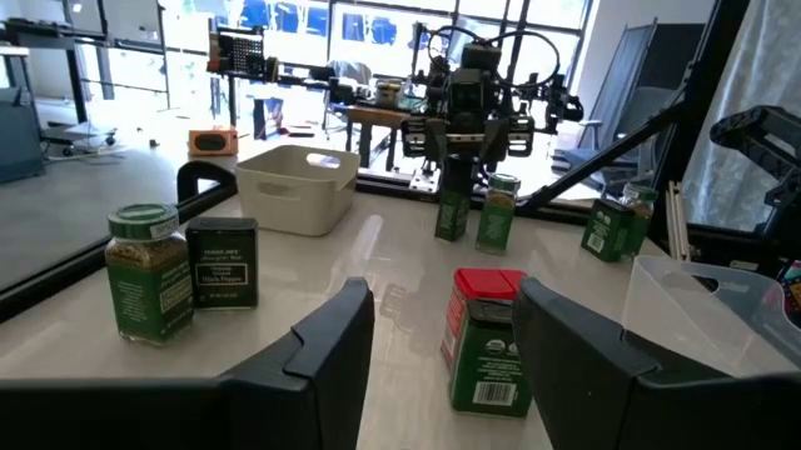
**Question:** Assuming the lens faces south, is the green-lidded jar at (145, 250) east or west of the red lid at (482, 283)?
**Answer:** East

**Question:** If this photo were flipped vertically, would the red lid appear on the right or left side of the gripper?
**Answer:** Right

